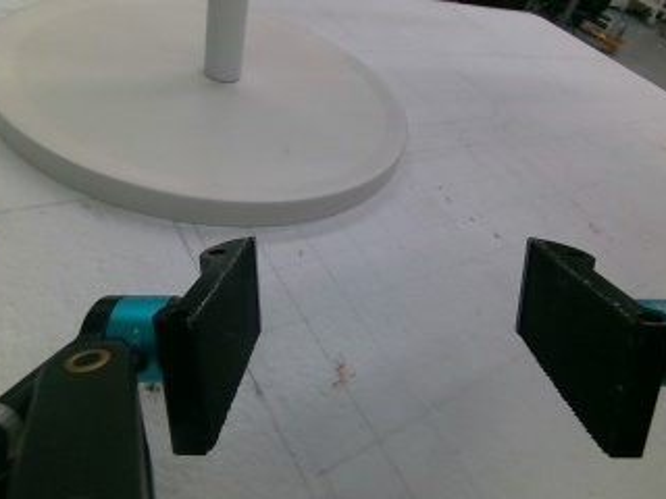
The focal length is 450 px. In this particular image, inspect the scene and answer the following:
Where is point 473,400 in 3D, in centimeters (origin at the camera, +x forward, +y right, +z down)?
(15.5, 4.9, 5.2)

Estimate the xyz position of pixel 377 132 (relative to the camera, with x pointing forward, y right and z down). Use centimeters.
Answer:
(24.7, 2.5, -6.4)

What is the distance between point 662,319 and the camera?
0.068 m

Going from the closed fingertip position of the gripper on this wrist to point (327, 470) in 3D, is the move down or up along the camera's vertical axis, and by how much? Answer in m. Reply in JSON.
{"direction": "down", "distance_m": 0.055}

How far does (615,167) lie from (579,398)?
307mm

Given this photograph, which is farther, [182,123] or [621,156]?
[621,156]

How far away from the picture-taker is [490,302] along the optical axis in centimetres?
19.1

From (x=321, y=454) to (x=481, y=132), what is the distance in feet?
0.820

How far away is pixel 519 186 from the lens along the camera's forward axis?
26.9 centimetres

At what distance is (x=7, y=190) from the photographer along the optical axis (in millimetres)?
167

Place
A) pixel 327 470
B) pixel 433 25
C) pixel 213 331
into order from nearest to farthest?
1. pixel 213 331
2. pixel 327 470
3. pixel 433 25

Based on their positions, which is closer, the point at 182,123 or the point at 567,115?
the point at 182,123

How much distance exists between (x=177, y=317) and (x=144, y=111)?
0.544ft

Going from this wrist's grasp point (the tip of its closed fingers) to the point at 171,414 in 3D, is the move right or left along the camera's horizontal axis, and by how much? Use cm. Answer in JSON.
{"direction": "left", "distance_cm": 3.9}

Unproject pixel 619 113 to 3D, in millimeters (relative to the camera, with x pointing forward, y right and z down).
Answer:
(419, 273, -130)

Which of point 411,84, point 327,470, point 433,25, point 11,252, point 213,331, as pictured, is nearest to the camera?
point 213,331

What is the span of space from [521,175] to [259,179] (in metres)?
0.173

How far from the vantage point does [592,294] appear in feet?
0.261

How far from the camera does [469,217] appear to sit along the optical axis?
23.2cm

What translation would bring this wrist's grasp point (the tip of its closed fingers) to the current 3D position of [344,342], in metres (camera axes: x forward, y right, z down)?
(0.045, -0.009, 0.025)

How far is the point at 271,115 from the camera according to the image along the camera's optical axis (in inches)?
9.11

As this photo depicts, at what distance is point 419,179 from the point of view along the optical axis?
24.4 centimetres

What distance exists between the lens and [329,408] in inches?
5.51

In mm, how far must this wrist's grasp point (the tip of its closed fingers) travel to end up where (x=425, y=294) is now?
76

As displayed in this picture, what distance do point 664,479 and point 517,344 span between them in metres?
0.065

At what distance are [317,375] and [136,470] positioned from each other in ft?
0.337

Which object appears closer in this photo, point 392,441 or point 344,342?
point 392,441
